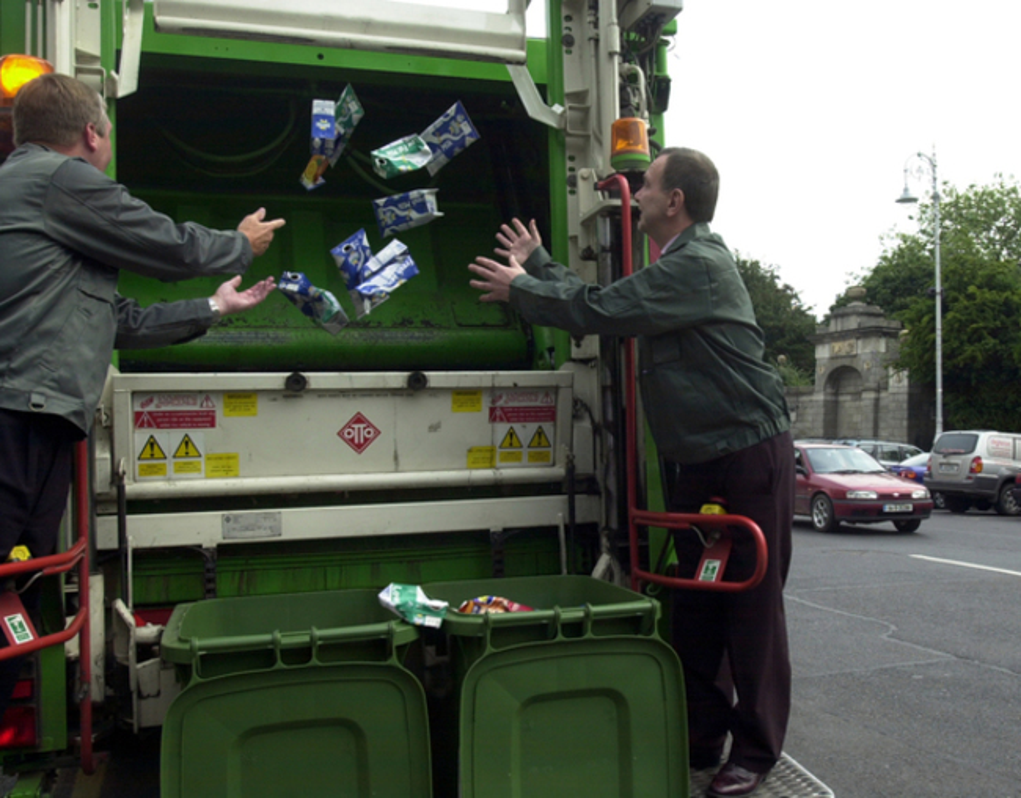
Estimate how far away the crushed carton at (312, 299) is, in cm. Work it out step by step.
Opposite edges: (281, 274), (346, 326)
Physical size: about 27.6 cm
Size in the image = sqrt((346 - 281)^2 + (326 - 274)^2) = 83 px
Focal length: about 950 px
Distance from the camera = focal length * physical size / size in the image = 950 * 27.6 / 83 = 315.9 cm
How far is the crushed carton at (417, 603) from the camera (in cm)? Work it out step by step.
Opposite edges: (381, 590), (441, 625)
Physical size: about 17.7 cm
Size in the image = sqrt((441 - 381)^2 + (625 - 590)^2) = 69 px
Distance from the camera = focal length * physical size / size in the image = 950 * 17.7 / 69 = 243.7 cm
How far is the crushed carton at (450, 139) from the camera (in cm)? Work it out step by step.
Opposite edges: (427, 169), (476, 129)
Physical size: about 23.1 cm
Size in the image = sqrt((476 - 427)^2 + (169 - 129)^2) = 63 px
Distance from the camera = focal length * physical size / size in the image = 950 * 23.1 / 63 = 348.3 cm
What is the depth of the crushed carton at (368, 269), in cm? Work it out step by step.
Opposite edges: (348, 290), (408, 247)
Physical size: about 24.6 cm
Size in the image = sqrt((408 - 348)^2 + (290 - 247)^2) = 74 px
Distance from the camera = focal length * physical size / size in the image = 950 * 24.6 / 74 = 315.8 cm
